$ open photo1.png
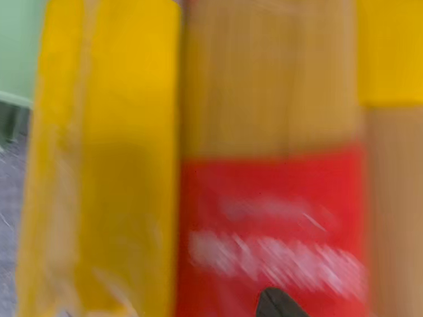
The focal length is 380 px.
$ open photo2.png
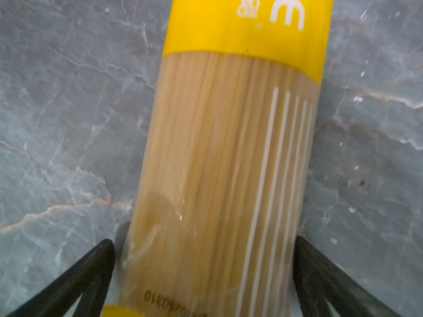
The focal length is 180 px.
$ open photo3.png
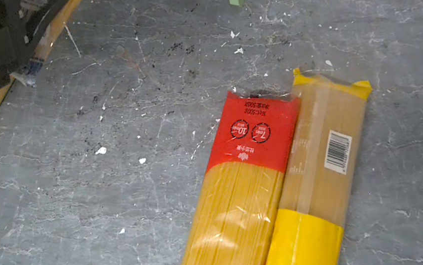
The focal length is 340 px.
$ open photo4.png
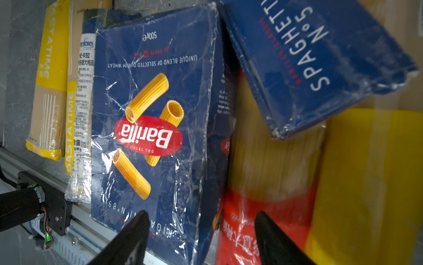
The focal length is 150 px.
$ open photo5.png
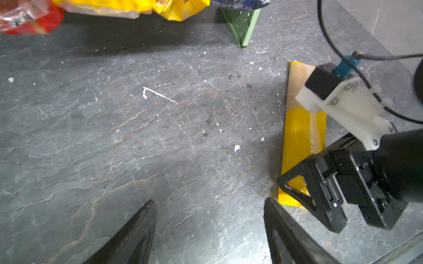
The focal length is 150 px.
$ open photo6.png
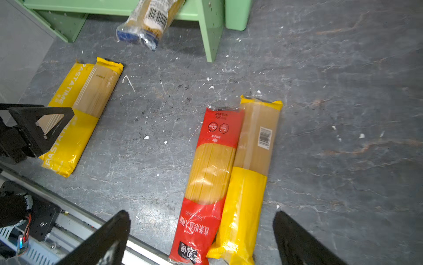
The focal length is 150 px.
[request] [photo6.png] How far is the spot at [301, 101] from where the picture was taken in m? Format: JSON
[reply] {"value_m": 0.321}
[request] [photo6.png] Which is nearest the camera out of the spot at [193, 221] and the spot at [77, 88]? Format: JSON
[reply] {"value": "spot at [193, 221]"}
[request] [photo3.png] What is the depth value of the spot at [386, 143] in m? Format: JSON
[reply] {"value_m": 0.348}
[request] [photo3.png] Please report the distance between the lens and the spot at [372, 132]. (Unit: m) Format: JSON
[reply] {"value_m": 0.354}
